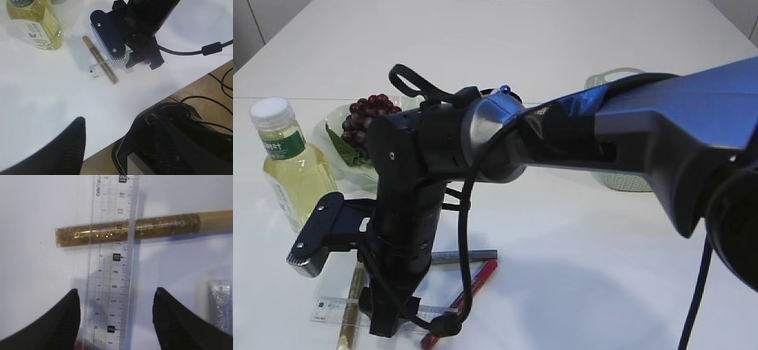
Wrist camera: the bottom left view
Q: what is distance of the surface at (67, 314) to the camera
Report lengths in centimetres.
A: 9.2
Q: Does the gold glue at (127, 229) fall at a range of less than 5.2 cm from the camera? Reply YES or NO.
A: NO
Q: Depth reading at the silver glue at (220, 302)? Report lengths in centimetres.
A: 12.4
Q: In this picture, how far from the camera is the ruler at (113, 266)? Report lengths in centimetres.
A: 12.3
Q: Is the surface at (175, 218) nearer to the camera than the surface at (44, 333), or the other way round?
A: surface at (44, 333)
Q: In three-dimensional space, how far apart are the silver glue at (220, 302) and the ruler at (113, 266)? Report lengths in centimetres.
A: 7.8
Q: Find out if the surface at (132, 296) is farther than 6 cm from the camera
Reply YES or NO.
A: YES
